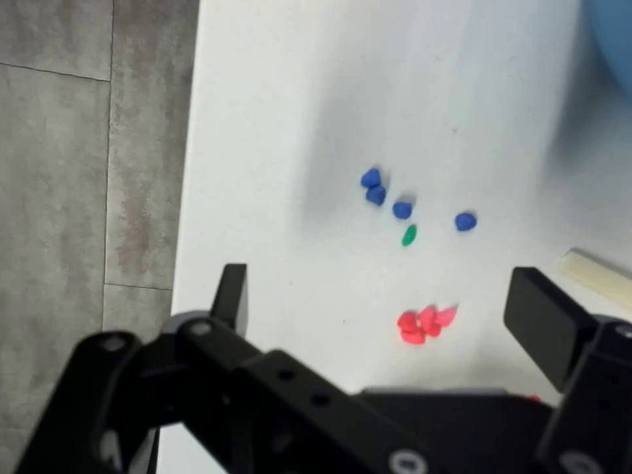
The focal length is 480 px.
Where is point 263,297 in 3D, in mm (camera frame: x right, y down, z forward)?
(-24, 27, 217)

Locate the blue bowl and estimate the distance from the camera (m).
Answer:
[628, 59], 0.148 m

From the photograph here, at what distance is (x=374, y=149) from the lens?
198mm

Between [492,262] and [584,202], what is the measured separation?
47mm

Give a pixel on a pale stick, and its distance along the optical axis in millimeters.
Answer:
(625, 290), 237 millimeters

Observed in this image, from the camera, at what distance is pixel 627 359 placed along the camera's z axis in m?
0.10

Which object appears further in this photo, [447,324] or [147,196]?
[147,196]

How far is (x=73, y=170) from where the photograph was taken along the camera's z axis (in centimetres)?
99.9

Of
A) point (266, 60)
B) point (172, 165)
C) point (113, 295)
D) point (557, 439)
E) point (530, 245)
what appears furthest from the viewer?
point (113, 295)

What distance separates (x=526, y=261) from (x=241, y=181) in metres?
0.14

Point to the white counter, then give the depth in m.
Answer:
(270,132), 0.189 m

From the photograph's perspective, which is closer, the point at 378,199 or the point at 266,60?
the point at 266,60

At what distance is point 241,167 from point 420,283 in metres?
0.10

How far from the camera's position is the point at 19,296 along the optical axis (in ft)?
3.57

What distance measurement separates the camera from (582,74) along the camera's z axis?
199mm

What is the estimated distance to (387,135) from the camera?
0.20 meters

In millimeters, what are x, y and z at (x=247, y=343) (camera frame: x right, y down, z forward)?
(-16, 24, 108)

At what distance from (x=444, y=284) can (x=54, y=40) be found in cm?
96.4

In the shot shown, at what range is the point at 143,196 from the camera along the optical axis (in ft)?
3.43

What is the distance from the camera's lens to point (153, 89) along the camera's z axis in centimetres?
96.3
